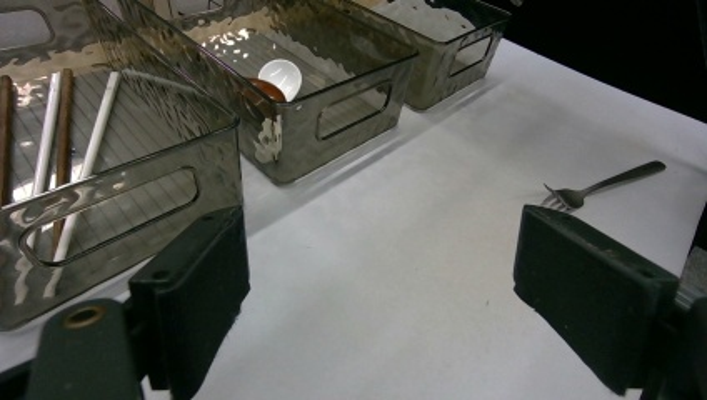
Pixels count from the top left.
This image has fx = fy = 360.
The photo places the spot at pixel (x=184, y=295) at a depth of six centimetres.
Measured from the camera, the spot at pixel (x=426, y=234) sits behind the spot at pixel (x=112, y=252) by seven centimetres.
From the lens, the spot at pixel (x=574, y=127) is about forty-one centimetres away.
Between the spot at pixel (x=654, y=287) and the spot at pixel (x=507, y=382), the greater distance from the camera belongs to the spot at pixel (x=507, y=382).
